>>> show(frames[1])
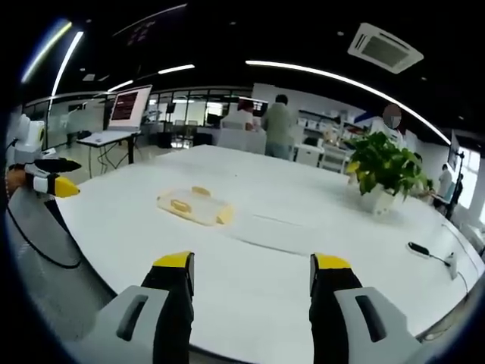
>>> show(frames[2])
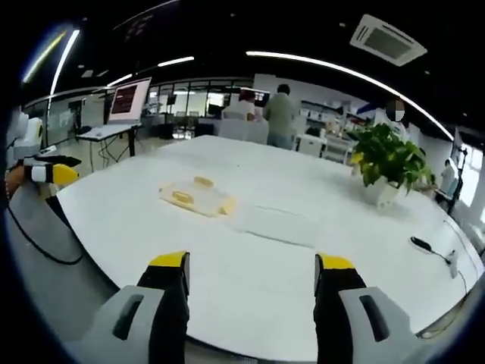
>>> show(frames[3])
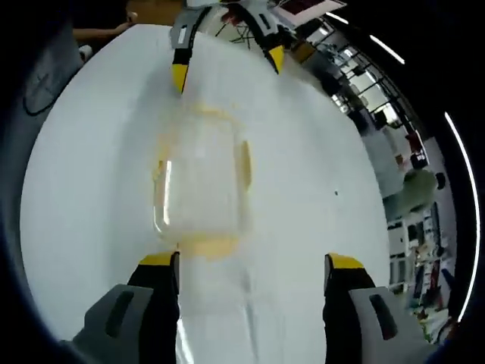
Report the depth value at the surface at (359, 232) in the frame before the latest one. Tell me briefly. About 0.34 m.
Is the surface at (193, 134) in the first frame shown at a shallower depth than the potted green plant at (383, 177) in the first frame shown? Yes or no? No
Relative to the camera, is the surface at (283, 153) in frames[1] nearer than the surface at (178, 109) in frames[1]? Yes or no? Yes
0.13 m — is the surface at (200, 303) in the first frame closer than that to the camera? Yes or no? No
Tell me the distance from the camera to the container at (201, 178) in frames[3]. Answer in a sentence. The container at (201, 178) in frames[3] sits about 0.18 m away.
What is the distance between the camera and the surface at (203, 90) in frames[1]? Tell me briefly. Roughly 4.79 m.
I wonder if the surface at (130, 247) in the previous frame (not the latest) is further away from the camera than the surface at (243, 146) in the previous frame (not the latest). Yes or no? No
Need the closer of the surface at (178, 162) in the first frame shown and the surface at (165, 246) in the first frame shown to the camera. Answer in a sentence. Pretty sure it's the surface at (165, 246) in the first frame shown.
